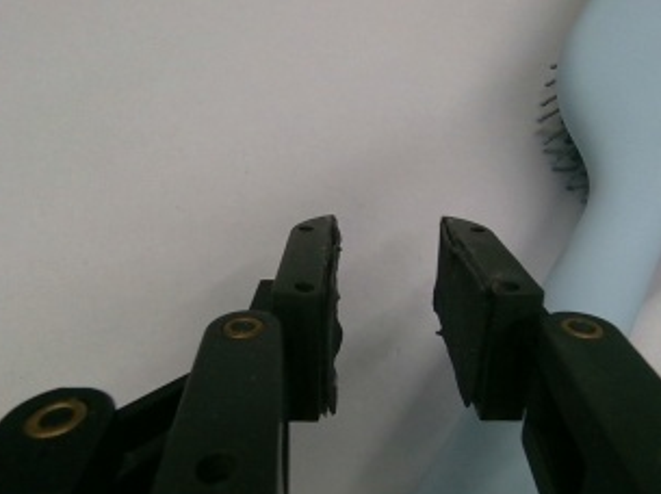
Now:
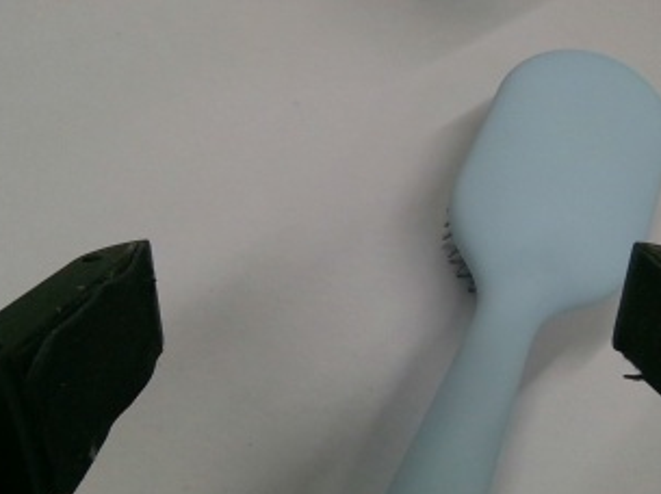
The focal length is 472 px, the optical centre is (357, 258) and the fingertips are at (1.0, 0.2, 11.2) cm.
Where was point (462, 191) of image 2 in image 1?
[574, 63]
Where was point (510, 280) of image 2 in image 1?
[642, 170]
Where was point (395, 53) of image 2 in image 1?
out of view
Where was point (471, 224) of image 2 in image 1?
[588, 101]
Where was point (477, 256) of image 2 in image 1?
[597, 140]
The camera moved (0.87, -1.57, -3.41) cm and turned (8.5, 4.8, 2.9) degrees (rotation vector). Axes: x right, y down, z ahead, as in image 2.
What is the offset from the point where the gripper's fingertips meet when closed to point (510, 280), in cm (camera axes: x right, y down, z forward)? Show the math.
Same point in image 1: (642, 170)
Lens distortion: small
Without the rotation = (642, 170) rotated by (-8.5, -4.8, -2.9) degrees = (583, 231)
Shift in x = 583 - 510 = 73 px
Pixels from centre = 583 - 357 = 226 px
Depth = (focal length · move right - pixels from centre · move ahead) / shift = (472 · 0.87 - 226 · (-3.41)) / 73 = (410.64 - (-770.66)) / 73 = 1181.3 / 73 = 16.2 cm
Right of the camera = (x - centre x) · depth / focal length = (510 - 357) · 16.2 / 472 = 5.3 cm
Down from the camera = (y - centre y) · depth / focal length = (280 - 258) · 16.2 / 472 = 0.8 cm
Offset = (right, down, depth) - fingertips = (5.3, 0.8, 16.2) - (1.0, 0.2, 11.2) = (4.3, 0.6, 5.0) cm
Would closing now pinch that exact spot? no
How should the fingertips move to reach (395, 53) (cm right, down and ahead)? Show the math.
Same point in image 1: out of view, so can't triangulate
Estimated depth ≈ 25.3 cm
Right of the camera = (x - centre x) · depth / focal length = (395 - 357) · 25.3 / 472 = 2.0 cm
Down from the camera = (y - centre y) · depth / focal length = (53 - 258) · 25.3 / 472 = -11.0 cm
Offset = (right, down, depth) - fingertips = (2.0, -11.0, 25.3) - (1.0, 0.2, 11.2) = (1.0, -11.2, 14.1) cm
Would closing now pinch that exact spot? no
